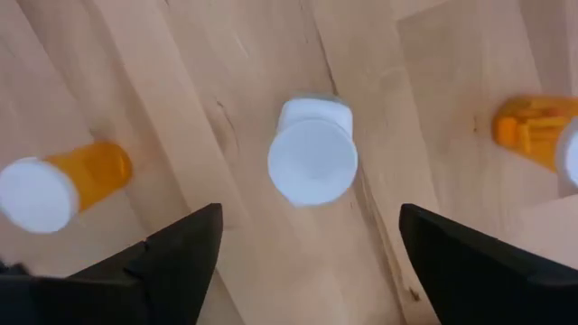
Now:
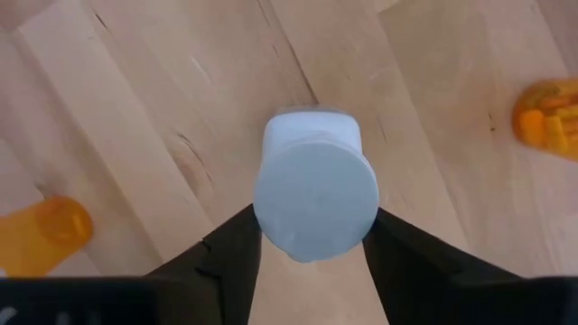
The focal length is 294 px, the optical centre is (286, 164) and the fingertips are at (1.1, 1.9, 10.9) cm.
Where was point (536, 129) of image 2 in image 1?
[508, 133]
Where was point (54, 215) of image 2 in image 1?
[104, 157]
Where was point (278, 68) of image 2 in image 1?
[307, 56]
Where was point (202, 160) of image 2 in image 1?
[232, 123]
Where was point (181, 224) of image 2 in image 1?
[208, 176]
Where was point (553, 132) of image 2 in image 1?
[521, 137]
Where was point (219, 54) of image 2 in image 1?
[260, 38]
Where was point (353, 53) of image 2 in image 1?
[371, 52]
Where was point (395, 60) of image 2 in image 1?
[404, 62]
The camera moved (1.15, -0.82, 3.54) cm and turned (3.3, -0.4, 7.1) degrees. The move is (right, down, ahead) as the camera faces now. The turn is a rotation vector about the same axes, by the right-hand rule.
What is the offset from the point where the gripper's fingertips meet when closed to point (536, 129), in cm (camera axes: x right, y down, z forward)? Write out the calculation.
In image 1: (508, 133)
Lens distortion: small
Without the rotation = (508, 133) rotated by (-3.3, 0.4, -7.1) degrees = (505, 123)
Parallax in x = 505 - 536 = -31 px
Pixels from centre = 505 - 286 = 219 px
Depth = (focal length * move right - pixels from centre * move ahead) / parallax = (294 * 1.15 - 219 * 3.54) / (-31) = (338.1 - 775.26) / (-31) = -437.16 / (-31) = 14.1 cm
Right of the camera = (x - centre x) * depth / focal length = (536 - 286) * 14.1 / 294 = 12.0 cm
Down from the camera = (y - centre y) * depth / focal length = (129 - 164) * 14.1 / 294 = -1.7 cm
From the fingertips = (right, down, depth) - fingertips = (12.0, -1.7, 14.1) - (1.1, 1.9, 10.9) = (10.9, -3.6, 3.2) cm
If I closed now, would that point be between the fingertips? no
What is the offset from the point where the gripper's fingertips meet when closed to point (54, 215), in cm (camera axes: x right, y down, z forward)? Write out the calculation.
In image 1: (104, 157)
Lens distortion: small
Without the rotation = (104, 157) rotated by (-3.3, 0.4, -7.1) degrees = (108, 196)
Parallax in x = 108 - 54 = 54 px
Pixels from centre = 108 - 286 = -178 px
Depth = (focal length * move right - pixels from centre * move ahead) / parallax = (294 * 1.15 - (-178) * 3.54) / 54 = (338.1 - (-630.12)) / 54 = 968.22 / 54 = 17.9 cm
Right of the camera ≈ -14.3 cm
Down from the camera ≈ 3.2 cm
From the fingertips = (right, down, depth) - fingertips = (-14.3, 3.2, 17.9) - (1.1, 1.9, 10.9) = (-15.4, 1.3, 7.0) cm
If I closed now, would that point be between the fingertips? no
